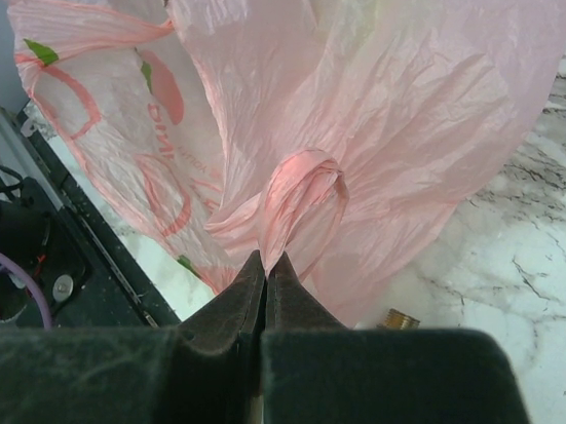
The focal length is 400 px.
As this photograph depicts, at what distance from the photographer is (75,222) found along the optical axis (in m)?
0.455

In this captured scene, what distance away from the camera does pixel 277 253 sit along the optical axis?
0.120 meters

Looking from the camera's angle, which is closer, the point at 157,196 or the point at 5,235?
the point at 157,196

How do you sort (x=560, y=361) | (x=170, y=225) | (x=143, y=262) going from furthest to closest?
(x=143, y=262) → (x=170, y=225) → (x=560, y=361)

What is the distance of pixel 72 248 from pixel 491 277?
401mm

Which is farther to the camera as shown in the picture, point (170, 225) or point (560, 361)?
point (170, 225)

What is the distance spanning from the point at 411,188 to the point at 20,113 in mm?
626

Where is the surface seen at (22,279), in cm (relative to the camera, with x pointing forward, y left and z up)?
(43.4, 28.1, -7.3)

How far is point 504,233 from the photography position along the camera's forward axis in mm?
252

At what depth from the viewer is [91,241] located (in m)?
0.435

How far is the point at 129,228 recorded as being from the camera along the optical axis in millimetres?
410

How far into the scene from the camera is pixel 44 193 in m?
0.501

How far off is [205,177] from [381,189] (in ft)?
0.517

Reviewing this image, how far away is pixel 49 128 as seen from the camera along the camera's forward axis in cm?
54.4

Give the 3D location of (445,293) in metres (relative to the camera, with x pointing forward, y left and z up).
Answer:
(0.258, -0.105, -0.052)

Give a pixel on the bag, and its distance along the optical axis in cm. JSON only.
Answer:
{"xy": [299, 190], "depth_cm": 11.9}

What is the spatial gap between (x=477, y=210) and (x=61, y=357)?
27.4 centimetres

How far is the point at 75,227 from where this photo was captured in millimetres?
452
